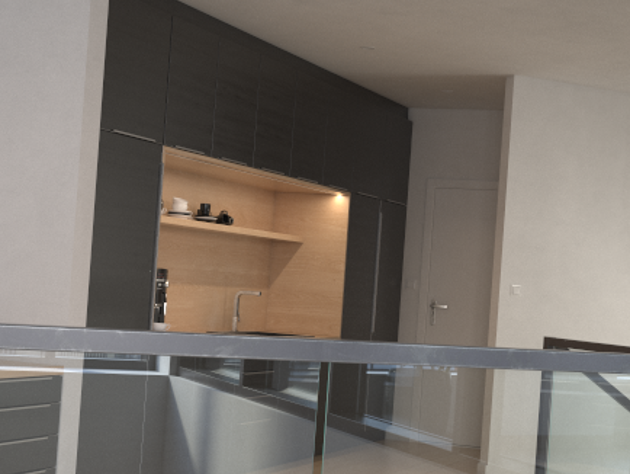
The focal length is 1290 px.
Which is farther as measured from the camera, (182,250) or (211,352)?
(182,250)

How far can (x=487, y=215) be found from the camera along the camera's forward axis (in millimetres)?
10204

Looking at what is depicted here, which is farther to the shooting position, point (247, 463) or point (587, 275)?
point (587, 275)

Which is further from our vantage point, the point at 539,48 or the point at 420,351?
the point at 539,48

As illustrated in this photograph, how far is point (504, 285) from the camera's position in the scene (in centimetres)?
849

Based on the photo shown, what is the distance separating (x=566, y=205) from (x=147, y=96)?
3.21 metres

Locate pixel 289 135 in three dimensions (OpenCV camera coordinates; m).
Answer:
(-0.16, -0.65, 8.40)

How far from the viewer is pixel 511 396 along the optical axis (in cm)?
305

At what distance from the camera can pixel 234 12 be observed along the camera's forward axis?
7.33 metres

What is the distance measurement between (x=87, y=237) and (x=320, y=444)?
11.1ft

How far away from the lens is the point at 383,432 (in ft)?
9.62

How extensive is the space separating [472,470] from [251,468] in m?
0.55

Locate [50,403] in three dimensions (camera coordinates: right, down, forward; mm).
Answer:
(-533, 338, 2668)

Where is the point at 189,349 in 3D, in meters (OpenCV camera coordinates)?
(-0.26, 0.24, 2.75)

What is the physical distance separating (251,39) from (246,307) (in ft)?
7.02

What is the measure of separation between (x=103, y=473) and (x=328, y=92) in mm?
6419

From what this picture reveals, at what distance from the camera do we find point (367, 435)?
292 cm

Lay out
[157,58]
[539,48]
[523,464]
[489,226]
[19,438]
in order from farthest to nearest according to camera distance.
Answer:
[489,226] → [539,48] → [157,58] → [523,464] → [19,438]

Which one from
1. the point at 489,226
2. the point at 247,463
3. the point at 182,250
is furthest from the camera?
the point at 489,226

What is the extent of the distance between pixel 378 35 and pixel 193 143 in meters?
1.28

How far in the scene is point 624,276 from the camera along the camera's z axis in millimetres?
8844

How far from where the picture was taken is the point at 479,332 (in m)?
10.2

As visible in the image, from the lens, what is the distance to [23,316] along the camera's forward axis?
20.9 ft
